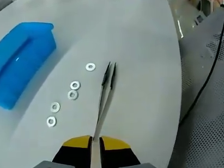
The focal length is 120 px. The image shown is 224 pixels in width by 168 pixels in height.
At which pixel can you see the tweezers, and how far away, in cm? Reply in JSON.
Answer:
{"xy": [104, 84], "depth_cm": 17.0}

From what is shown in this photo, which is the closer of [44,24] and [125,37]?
[44,24]

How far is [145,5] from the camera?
34.9 centimetres

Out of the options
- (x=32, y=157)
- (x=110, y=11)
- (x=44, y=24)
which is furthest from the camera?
(x=110, y=11)

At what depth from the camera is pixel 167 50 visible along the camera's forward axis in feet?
0.724

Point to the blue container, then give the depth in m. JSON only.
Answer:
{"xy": [15, 64], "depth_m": 0.118}

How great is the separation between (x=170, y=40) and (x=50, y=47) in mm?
269

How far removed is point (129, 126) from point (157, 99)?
0.194 ft

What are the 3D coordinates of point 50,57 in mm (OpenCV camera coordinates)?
(-115, -51, 191)

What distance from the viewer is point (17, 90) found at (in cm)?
13.5

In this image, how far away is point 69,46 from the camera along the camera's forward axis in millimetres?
207

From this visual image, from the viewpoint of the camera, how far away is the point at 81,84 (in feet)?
0.551

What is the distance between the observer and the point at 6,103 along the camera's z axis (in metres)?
0.118

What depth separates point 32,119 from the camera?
0.132 m

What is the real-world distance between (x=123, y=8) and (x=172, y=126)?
345 mm

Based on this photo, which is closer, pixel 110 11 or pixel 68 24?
pixel 68 24

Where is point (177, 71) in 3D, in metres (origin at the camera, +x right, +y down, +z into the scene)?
(0.127, -0.023, 0.195)

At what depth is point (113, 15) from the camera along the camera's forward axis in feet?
0.916

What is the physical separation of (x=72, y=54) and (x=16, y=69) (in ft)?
0.343
